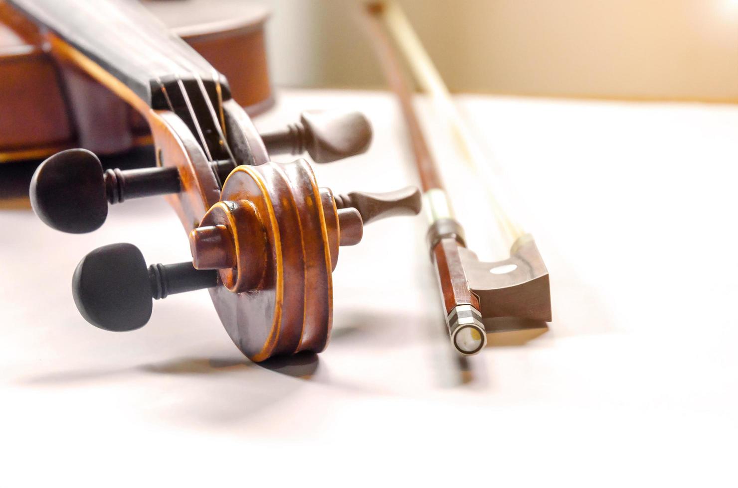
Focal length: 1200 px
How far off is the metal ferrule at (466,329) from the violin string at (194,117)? 0.099 metres.
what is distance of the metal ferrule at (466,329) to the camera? 0.297 metres.
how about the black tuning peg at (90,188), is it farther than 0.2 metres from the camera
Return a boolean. True
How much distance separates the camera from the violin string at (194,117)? 0.333 metres.
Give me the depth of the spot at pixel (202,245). 0.276 metres.
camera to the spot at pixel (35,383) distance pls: 0.311 metres.
